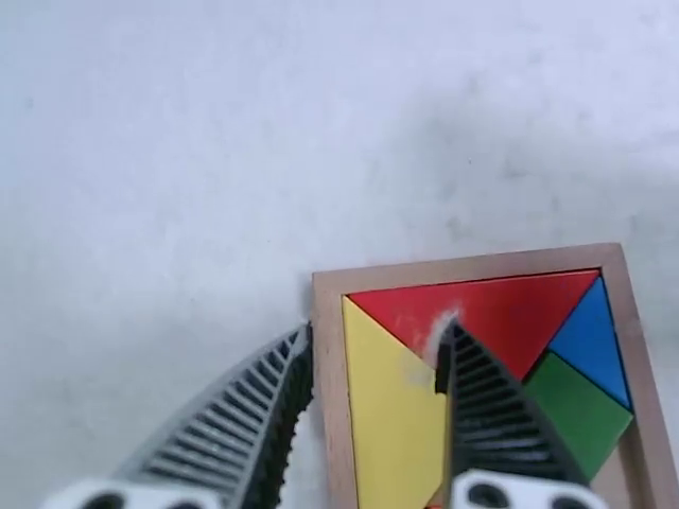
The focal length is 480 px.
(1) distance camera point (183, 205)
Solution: 196 mm
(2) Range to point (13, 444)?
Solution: 176 mm
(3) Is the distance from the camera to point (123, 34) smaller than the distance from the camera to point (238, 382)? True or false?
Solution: False
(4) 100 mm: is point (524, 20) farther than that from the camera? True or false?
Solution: True
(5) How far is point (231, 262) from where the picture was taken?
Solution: 190 mm
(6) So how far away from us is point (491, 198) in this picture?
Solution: 194 mm
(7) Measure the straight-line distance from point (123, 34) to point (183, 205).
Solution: 87 mm
